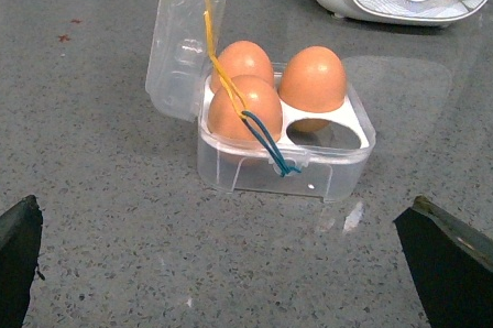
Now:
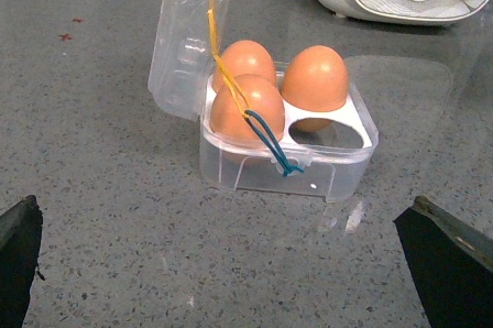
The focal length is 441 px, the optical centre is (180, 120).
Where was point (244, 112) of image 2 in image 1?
[241, 113]
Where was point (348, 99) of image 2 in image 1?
[346, 100]
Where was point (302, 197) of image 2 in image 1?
[299, 198]
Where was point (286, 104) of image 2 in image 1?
[284, 104]
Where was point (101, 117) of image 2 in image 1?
[99, 118]
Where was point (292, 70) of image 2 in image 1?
[289, 71]
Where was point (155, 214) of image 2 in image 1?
[153, 214]
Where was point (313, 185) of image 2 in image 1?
[310, 186]
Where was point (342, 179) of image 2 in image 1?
[340, 180]
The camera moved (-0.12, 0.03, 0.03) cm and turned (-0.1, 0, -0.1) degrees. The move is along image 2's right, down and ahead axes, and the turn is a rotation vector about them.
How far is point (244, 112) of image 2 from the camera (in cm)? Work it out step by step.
Same point in image 1: (241, 113)
Lens distortion: small
With the camera's turn undone = (241, 113) rotated by (0.1, 0, 0.1) degrees = (241, 112)
Disparity in x = 241 − 244 = -3 px, too small to triangulate
Estimated depth ≈ 23.1 cm
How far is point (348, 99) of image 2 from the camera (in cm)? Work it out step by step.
Same point in image 1: (346, 100)
Lens distortion: small
With the camera's turn undone = (346, 100) rotated by (0.1, 0, 0.1) degrees = (346, 100)
Disparity in x = 346 − 348 = -2 px, too small to triangulate
Estimated depth ≈ 28.5 cm
